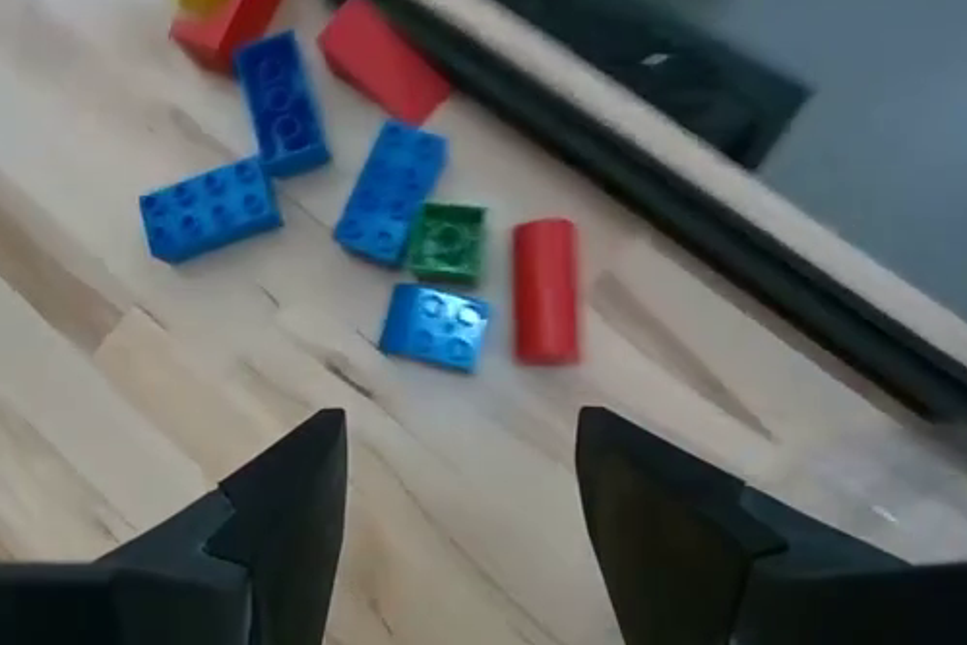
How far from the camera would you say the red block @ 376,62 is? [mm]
303
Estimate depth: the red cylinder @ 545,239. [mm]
269
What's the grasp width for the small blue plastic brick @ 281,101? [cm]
3.3
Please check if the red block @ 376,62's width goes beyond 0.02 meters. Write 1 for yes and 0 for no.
1
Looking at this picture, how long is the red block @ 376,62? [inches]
2.5
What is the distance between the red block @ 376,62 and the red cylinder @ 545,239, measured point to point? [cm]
12.1
